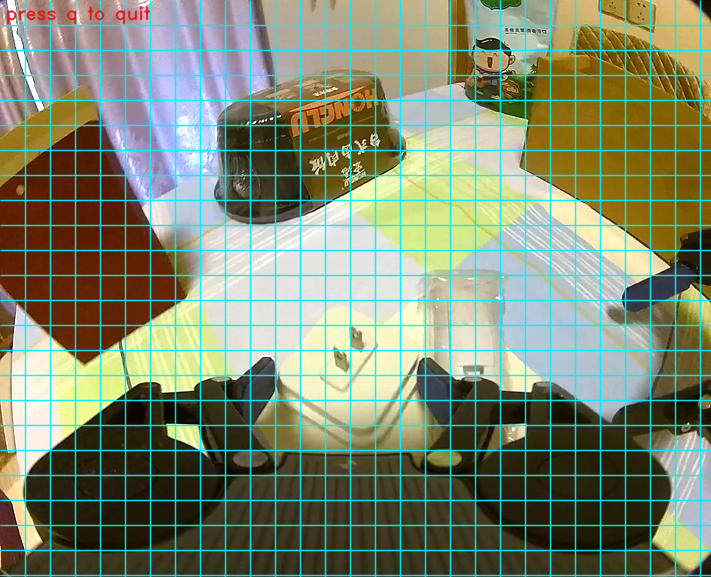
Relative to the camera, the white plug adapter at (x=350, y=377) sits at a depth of six inches.
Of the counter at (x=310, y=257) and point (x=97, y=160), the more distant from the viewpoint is the counter at (x=310, y=257).
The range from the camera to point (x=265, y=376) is five inches.
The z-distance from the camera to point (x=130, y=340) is eight inches.
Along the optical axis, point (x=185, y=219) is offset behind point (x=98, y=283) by five inches.
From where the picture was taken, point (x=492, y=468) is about two inches away.
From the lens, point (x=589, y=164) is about nine inches away.
